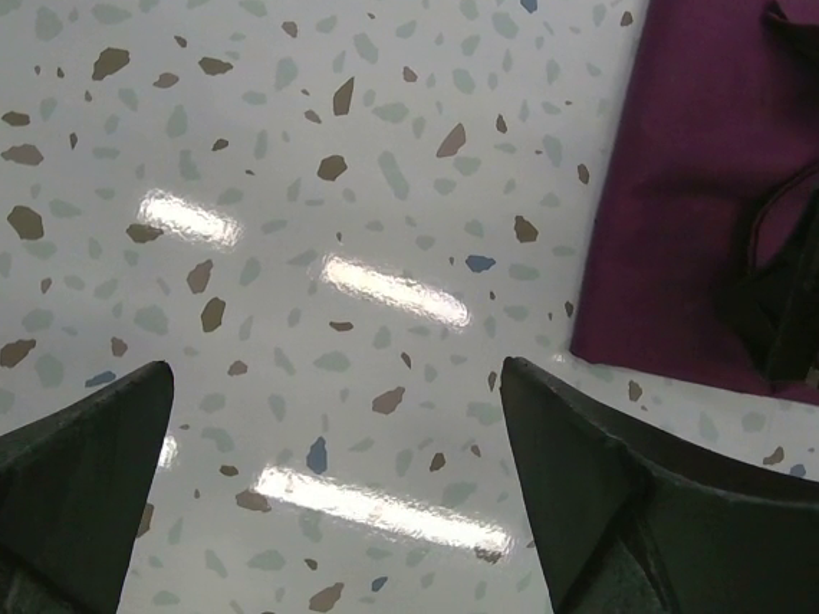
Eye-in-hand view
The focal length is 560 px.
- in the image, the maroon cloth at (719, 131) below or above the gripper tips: above
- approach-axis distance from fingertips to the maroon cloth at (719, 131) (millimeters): 229
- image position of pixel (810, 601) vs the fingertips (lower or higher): lower
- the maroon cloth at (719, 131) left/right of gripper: right
